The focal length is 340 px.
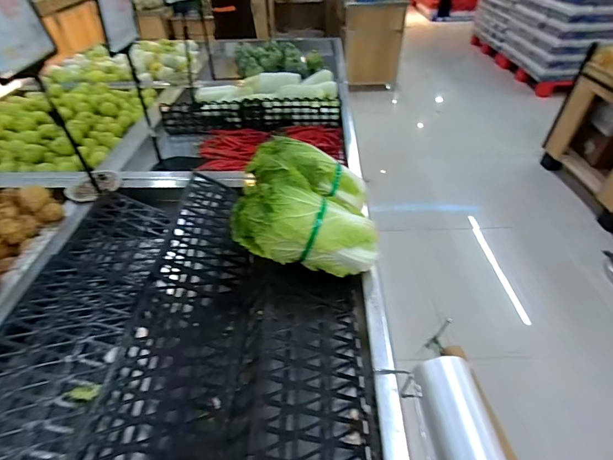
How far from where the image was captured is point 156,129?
1.389 metres

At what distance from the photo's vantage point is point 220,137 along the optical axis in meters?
1.319

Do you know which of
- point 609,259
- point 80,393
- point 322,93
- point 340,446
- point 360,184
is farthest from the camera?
point 609,259

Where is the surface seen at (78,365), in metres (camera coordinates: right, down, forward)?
(-0.426, 0.252, 0.642)

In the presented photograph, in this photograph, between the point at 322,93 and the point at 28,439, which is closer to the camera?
the point at 28,439

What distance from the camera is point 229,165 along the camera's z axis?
1.179 metres

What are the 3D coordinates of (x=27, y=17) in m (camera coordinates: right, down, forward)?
(-0.582, -0.444, 0.719)

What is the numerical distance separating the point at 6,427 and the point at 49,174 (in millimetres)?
815

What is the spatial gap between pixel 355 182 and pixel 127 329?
0.601 metres

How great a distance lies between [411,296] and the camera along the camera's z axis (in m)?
1.728

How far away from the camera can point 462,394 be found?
23.83 inches

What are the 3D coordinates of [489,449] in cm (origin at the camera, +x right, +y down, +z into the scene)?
(29.1, 34.8, 54.8)

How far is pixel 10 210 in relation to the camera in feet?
2.934

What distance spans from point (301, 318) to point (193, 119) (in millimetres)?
1047

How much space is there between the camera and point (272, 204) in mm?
652

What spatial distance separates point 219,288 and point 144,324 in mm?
168

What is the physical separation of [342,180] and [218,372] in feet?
1.633

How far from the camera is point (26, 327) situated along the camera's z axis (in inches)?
25.29

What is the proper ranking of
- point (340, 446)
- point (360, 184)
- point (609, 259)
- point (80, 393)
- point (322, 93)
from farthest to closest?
point (609, 259)
point (322, 93)
point (360, 184)
point (80, 393)
point (340, 446)

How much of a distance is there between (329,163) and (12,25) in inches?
27.38

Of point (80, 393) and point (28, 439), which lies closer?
point (28, 439)

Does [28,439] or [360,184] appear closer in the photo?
[28,439]

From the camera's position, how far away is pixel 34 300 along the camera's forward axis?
0.673 meters
